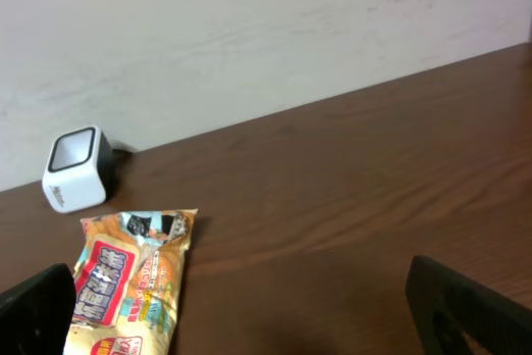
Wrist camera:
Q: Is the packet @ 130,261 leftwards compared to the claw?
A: Yes
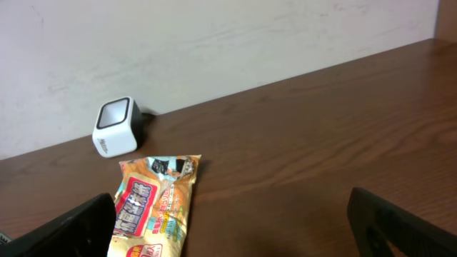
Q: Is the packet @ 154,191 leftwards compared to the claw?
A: Yes
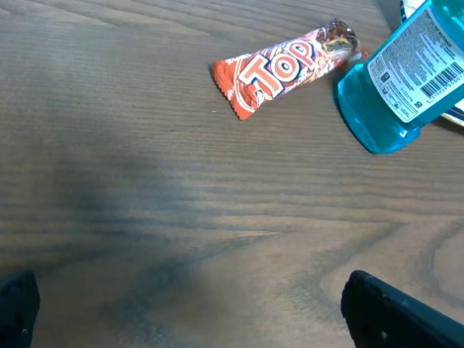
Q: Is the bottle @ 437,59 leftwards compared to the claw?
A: No
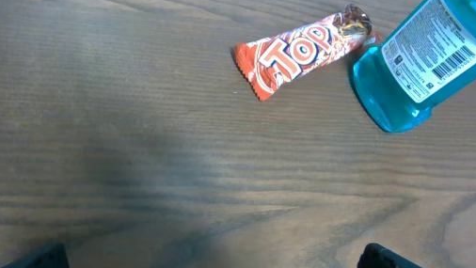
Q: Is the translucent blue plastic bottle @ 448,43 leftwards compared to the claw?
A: No
